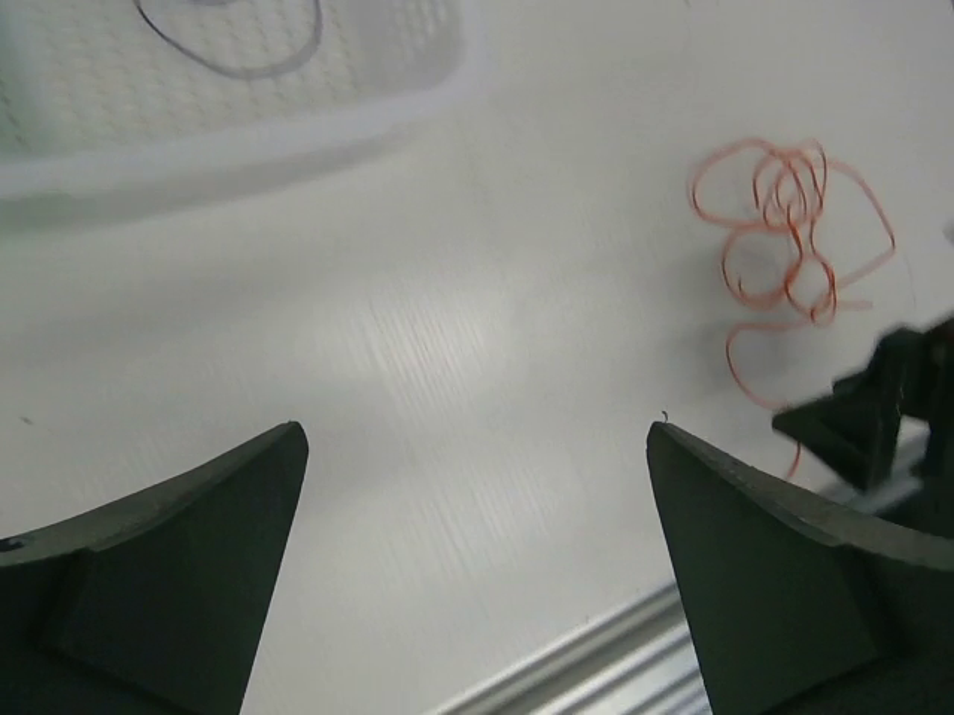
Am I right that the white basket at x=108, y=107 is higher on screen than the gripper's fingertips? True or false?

True

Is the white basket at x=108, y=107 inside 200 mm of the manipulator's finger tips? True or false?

False

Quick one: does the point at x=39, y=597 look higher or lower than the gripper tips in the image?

Lower

